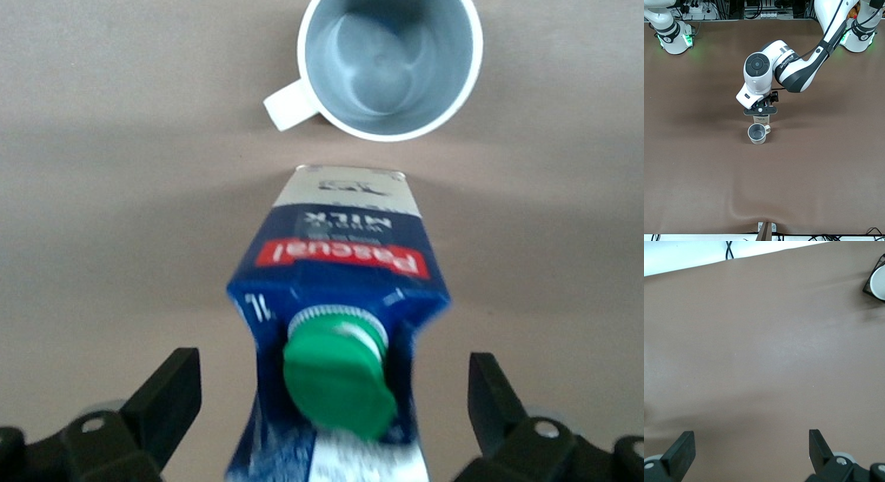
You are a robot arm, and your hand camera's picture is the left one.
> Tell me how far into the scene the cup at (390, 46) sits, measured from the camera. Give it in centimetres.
It's roughly 28.9 cm from the lens.
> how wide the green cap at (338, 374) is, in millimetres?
Just about 32 mm.
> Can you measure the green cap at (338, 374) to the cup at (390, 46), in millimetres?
roughly 213 mm
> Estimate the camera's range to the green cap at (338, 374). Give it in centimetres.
Its depth is about 14.4 cm.
